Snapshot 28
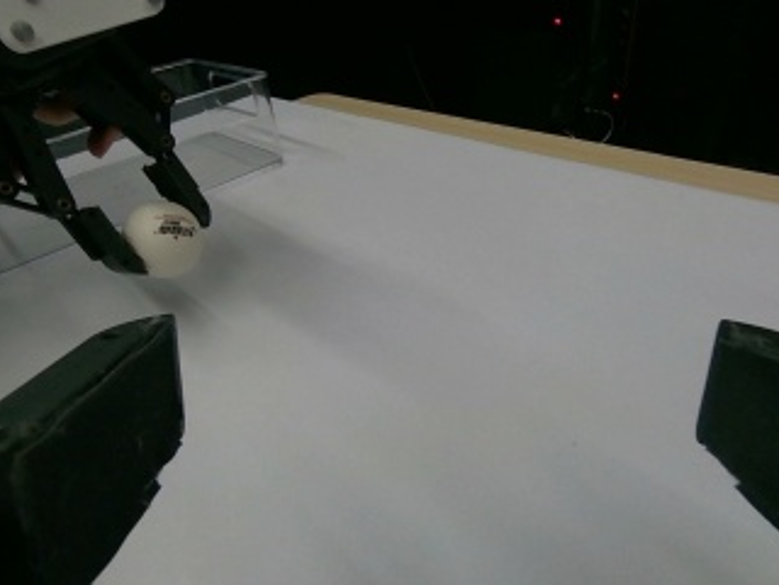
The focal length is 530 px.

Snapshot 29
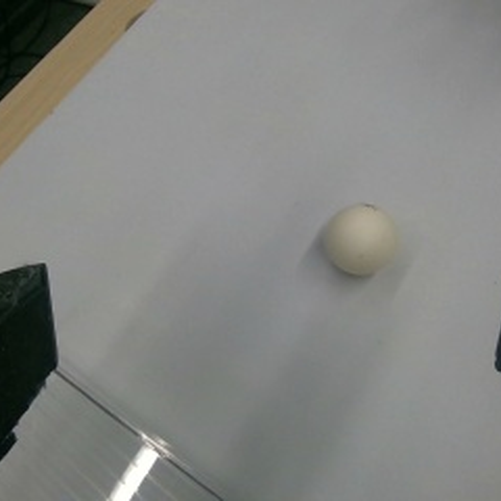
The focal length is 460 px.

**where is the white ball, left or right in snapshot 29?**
Right.

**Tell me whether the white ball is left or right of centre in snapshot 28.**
Left.

